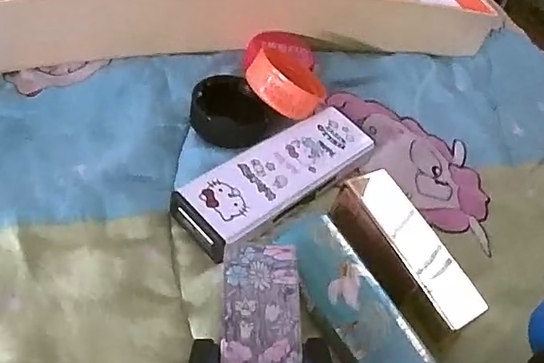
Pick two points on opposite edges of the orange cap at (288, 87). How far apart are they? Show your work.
Physical size ~ 2.9 cm
Edge pixels: (254, 58), (315, 110)
Apparent size = sqrt((315 - 254)**2 + (110 - 58)**2) = 80 px
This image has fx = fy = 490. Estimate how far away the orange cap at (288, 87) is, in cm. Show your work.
Depth = focal length * physical size / apparent size = 490 * 2.9 / 80 = 17.8 cm
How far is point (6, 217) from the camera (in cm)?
13.7
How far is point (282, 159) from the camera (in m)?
0.164
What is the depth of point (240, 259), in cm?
13.0
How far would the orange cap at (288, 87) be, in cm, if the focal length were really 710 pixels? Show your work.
Depth = focal length * physical size / apparent size = 710 * 2.9 / 80 = 25.7 cm
